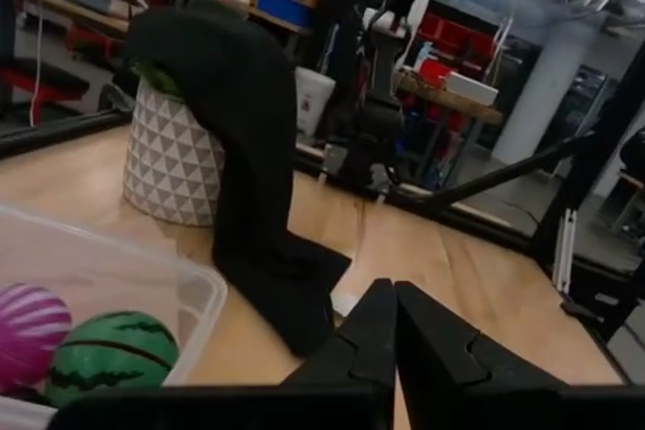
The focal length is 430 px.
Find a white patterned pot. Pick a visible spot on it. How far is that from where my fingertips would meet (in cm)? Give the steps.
Where the fingertips would meet: at (396, 305), depth ≈ 11.0 cm
White patterned pot: at (176, 161), depth ≈ 42.5 cm
Forward = object depth - fingertip depth = 42.5 - 11.0 = 31.5 cm
Right of the fingertips ≈ -19.0 cm
Down from the fingertips ≈ -8.8 cm
Total distance = √(forward² + right² + down²) = √(31.5² + (-19.0)² + (-8.8)²) = 37.8 cm
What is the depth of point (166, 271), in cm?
24.4
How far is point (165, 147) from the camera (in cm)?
42.0
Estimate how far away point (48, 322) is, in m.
0.225
